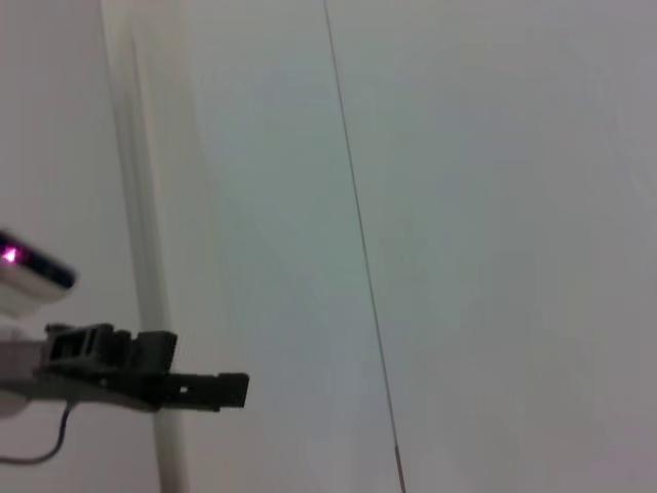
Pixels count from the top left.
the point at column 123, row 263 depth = 54 inches
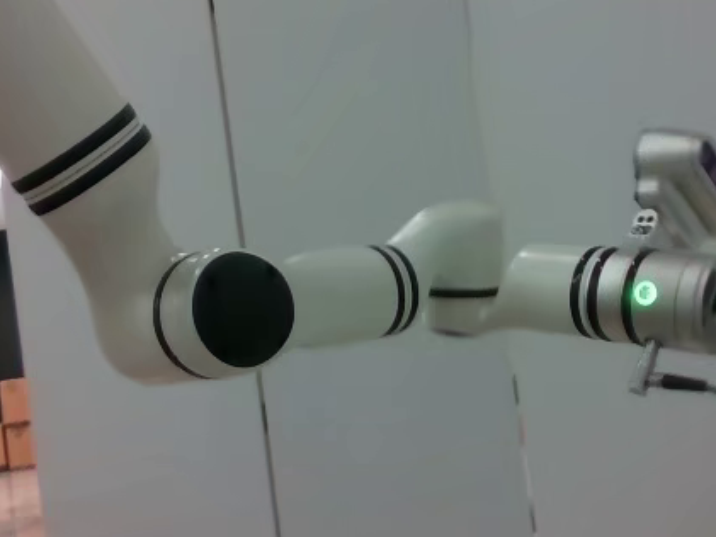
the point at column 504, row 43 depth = 60 inches
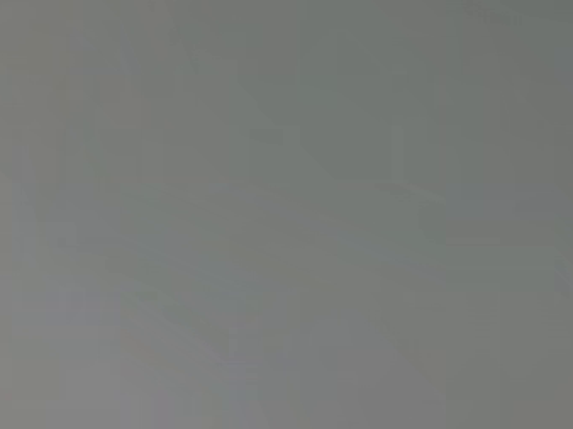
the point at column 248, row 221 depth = 17 inches
